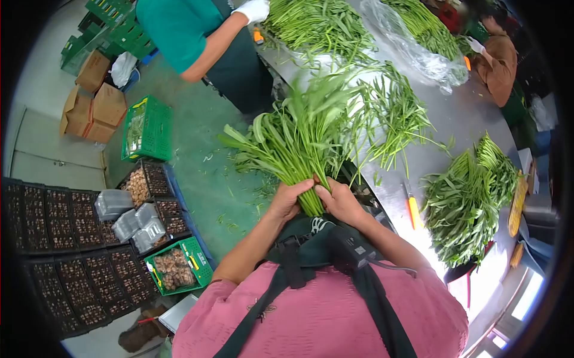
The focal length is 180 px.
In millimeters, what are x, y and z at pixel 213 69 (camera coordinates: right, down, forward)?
(-278, -411, 609)

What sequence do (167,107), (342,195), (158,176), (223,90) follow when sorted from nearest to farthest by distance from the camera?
1. (342,195)
2. (223,90)
3. (158,176)
4. (167,107)

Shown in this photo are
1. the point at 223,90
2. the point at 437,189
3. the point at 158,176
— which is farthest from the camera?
the point at 158,176

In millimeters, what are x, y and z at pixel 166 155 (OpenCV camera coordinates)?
(-1188, -173, 1584)

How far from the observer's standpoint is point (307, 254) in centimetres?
24.2

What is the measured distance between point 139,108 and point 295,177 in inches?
78.28

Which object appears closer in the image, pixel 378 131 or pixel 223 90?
pixel 378 131

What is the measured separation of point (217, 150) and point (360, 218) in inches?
57.49

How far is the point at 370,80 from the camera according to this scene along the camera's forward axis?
0.58 metres

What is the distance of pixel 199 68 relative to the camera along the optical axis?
1.371 feet

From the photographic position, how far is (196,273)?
1.08 metres

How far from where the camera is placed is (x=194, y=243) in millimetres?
1265

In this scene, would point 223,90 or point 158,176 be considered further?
point 158,176

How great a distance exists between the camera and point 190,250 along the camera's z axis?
1.16m

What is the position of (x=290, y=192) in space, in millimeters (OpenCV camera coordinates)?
(16, 43, 401)

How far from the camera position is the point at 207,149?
5.245 feet

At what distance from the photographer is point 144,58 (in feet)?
6.02

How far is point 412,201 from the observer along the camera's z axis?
0.50 m

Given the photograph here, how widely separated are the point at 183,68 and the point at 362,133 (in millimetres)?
603

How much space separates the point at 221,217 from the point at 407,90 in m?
1.55

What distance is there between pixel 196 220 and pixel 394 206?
155.5 cm

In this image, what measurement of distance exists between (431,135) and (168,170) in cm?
197.2
